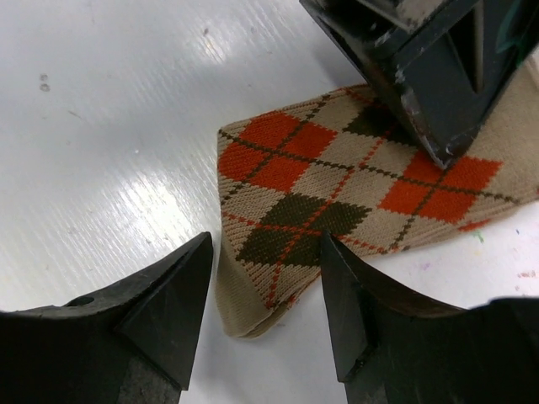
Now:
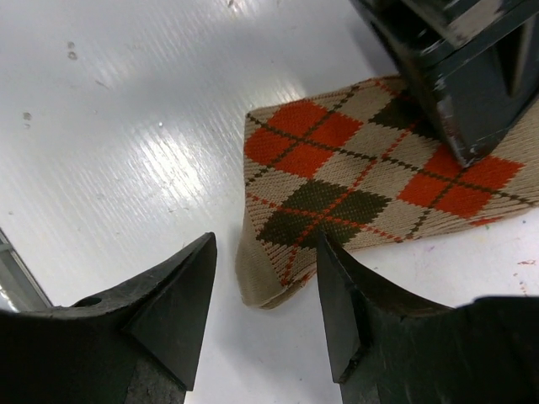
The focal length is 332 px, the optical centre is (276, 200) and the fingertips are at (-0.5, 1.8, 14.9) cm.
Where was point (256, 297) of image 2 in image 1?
[239, 325]
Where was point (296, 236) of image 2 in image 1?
[278, 253]
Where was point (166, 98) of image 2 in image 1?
[142, 126]
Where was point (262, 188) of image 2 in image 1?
[238, 205]
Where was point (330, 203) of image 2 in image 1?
[309, 216]
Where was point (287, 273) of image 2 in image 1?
[272, 294]
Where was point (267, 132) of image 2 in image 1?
[239, 146]
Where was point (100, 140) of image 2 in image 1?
[72, 170]
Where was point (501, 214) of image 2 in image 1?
[488, 216]
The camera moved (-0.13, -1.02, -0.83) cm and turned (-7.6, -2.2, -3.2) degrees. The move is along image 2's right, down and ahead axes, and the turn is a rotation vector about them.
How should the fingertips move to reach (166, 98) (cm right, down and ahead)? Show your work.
Match in image 1: (142, 126)
Lens distortion: small
Without the rotation = (142, 126) rotated by (7.6, 2.2, 3.2) degrees = (157, 72)
Disparity in y = 72 - 98 = -26 px
Pixels from centre = 72 - 200 = -128 px
Depth = (focal length * move down - pixels from centre * move ahead) / disparity = (332 * (-1.02) - (-128) * (-0.83)) / (-26) = (-338.64 - 106.24) / (-26) = -444.88 / (-26) = 17.1 cm
Right of the camera = (x - centre x) * depth / focal length = (166 - 276) * 17.1 / 332 = -5.7 cm
Down from the camera = (y - centre y) * depth / focal length = (98 - 200) * 17.1 / 332 = -5.3 cm
Offset = (right, down, depth) - fingertips = (-5.7, -5.3, 17.1) - (-0.5, 1.8, 14.9) = (-5.2, -7.1, 2.2) cm
Would the fingertips close on that exact spot? no
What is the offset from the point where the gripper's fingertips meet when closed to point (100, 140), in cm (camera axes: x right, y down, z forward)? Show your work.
Match in image 1: (72, 170)
Lens distortion: small
Without the rotation = (72, 170) rotated by (7.6, 2.2, 3.2) degrees = (88, 115)
Disparity in y = 115 - 140 = -25 px
Pixels from centre = 115 - 200 = -85 px
Depth = (focal length * move down - pixels from centre * move ahead) / disparity = (332 * (-1.02) - (-85) * (-0.83)) / (-25) = (-338.64 - 70.55) / (-25) = -409.19 / (-25) = 16.4 cm
Right of the camera = (x - centre x) * depth / focal length = (100 - 276) * 16.4 / 332 = -8.7 cm
Down from the camera = (y - centre y) * depth / focal length = (140 - 200) * 16.4 / 332 = -3.0 cm
Offset = (right, down, depth) - fingertips = (-8.7, -3.0, 16.4) - (-0.5, 1.8, 14.9) = (-8.2, -4.8, 1.5) cm
Would the fingertips close on that exact spot? no
